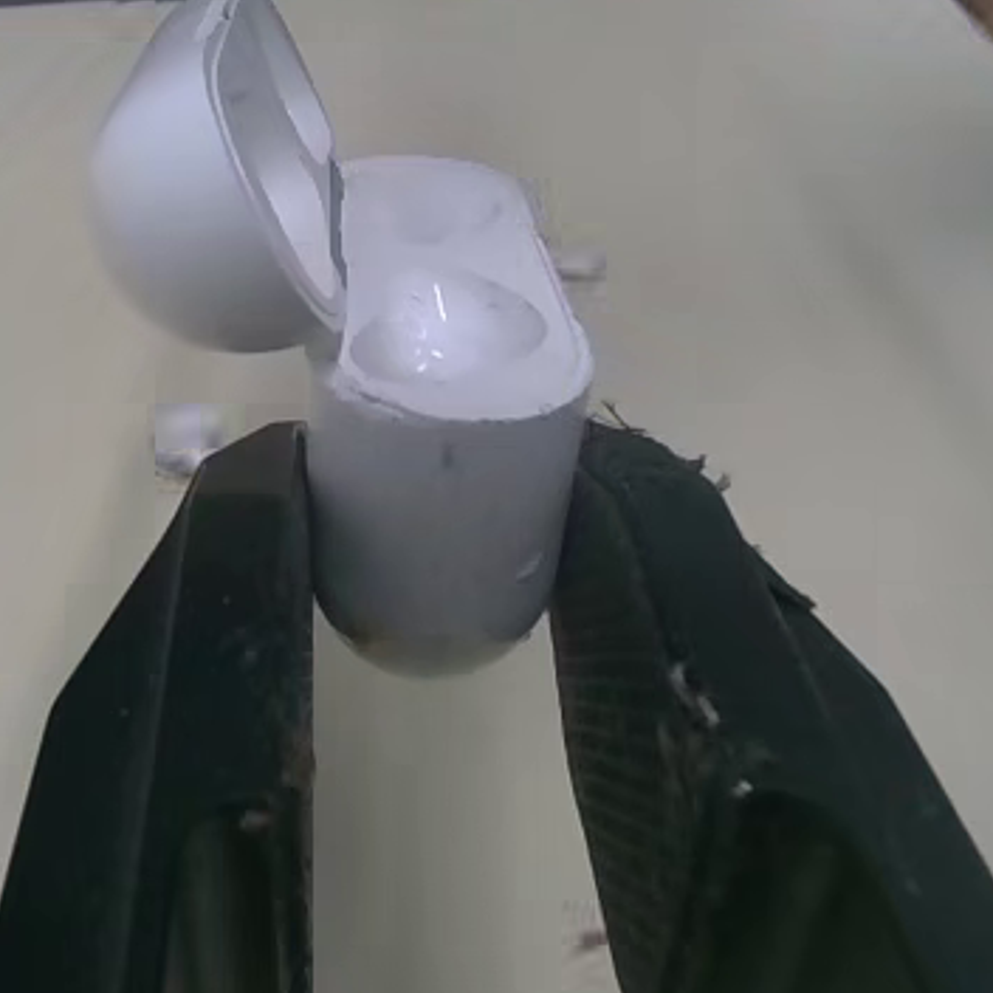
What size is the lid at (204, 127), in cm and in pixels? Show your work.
True size ≈ 2.8 cm
Opposite edges: (184, 2), (242, 350)
Apparent size = √((242 − 184)² + (350 − 2)²) = 353 px
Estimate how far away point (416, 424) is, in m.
0.07
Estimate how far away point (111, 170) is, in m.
0.08
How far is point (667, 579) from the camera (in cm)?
6.9
